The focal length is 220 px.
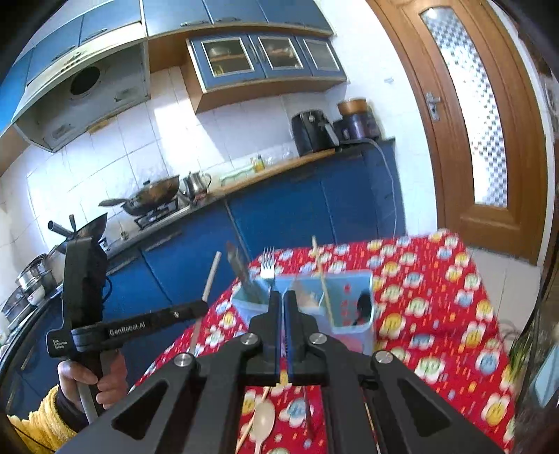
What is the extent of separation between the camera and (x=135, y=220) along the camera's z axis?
0.85 metres

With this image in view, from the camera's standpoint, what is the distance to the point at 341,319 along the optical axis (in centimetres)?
29.6

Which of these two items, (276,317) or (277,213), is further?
(277,213)

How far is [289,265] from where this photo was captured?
1.796 feet

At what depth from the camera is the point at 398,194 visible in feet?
4.55

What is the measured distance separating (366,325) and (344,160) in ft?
3.39

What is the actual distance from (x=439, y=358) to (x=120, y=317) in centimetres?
97.5

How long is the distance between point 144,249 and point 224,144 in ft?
2.80

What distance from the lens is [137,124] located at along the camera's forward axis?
92.2 centimetres

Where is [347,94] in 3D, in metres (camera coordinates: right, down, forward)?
(0.526, -1.161, 1.327)

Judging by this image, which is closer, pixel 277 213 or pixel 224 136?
pixel 277 213

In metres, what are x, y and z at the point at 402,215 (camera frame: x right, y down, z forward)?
(0.949, -0.206, 1.461)

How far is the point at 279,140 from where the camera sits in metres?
1.39

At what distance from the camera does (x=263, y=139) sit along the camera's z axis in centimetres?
133.1

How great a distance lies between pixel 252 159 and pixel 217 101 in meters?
0.45

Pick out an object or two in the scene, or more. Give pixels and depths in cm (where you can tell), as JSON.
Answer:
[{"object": "black appliance", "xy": [311, 133], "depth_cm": 114.9}, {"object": "wok", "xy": [154, 196], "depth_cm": 79.1}, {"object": "pale chopstick", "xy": [211, 276]}, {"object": "wooden chopstick", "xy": [250, 423], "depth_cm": 19.8}, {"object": "red flowered cloth", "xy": [437, 307], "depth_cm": 25.4}, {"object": "holder", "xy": [349, 290], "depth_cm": 26.6}]

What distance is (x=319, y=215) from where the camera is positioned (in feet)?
3.41
